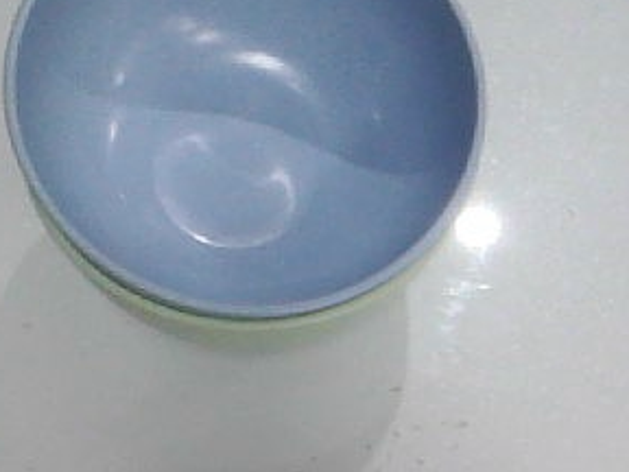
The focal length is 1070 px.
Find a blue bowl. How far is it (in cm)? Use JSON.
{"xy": [245, 86], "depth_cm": 36.7}
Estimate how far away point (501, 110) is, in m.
0.404
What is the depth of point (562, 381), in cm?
35.8
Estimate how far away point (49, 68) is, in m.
0.323
